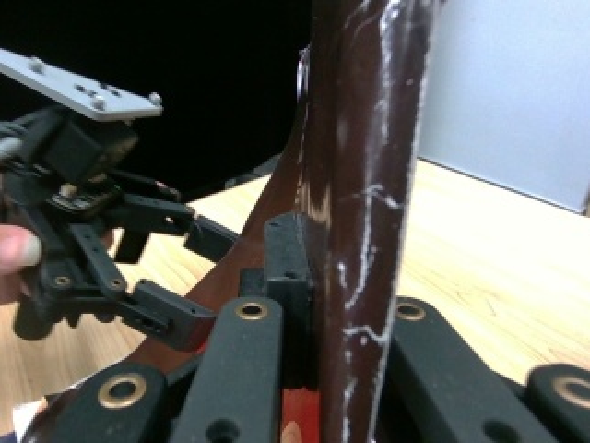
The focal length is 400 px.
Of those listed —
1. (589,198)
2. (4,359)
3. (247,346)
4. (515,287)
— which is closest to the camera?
(247,346)

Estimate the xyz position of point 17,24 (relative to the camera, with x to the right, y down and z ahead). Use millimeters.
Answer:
(-682, -483, 934)

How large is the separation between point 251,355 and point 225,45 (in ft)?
4.731

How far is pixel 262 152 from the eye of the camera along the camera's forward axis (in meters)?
1.682

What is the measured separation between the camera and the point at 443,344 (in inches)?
2.60

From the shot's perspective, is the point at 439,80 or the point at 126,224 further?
the point at 439,80

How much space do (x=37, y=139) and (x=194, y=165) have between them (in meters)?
1.352

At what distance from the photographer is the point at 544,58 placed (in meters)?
1.295

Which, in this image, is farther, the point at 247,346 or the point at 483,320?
the point at 483,320

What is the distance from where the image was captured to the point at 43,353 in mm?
281

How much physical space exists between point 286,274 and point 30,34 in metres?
1.204

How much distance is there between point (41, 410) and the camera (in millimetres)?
237

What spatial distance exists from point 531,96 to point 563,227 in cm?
118.6

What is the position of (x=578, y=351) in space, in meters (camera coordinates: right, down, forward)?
(0.182, 0.084, 0.268)

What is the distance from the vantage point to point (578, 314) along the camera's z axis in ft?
0.972

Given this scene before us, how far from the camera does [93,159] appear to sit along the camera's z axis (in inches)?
7.83

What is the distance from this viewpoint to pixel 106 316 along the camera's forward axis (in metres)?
0.176

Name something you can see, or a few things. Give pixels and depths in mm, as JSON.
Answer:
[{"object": "book", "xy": [360, 139], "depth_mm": 51}]
